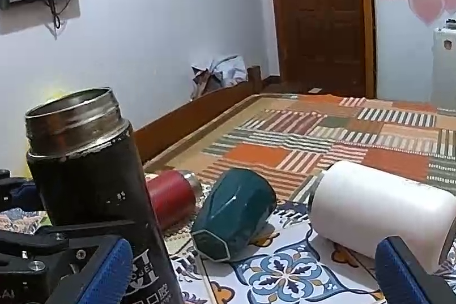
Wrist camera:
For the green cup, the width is 6 cm.
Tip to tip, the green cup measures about 10 cm.
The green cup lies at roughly 35 cm from the camera.
